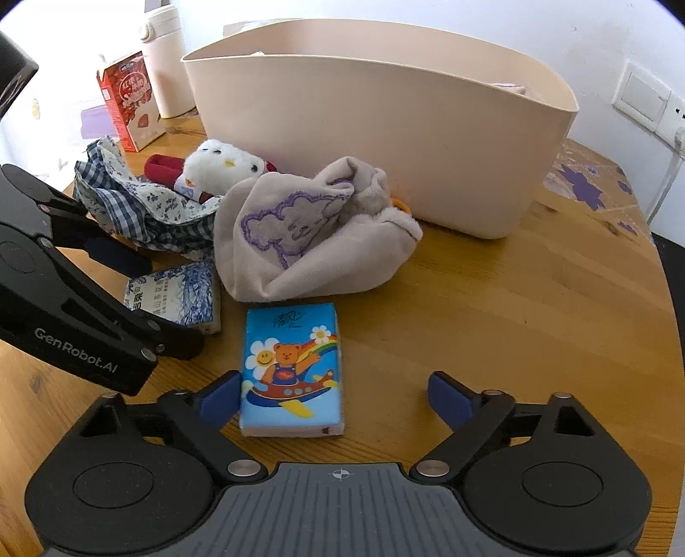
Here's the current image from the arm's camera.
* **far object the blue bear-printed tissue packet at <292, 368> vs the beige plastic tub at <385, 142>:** the beige plastic tub
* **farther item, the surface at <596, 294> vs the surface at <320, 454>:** the surface at <596, 294>
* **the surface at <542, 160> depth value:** 136 mm
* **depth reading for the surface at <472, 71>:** 242 mm
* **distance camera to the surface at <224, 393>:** 108 mm
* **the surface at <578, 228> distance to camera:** 228 mm
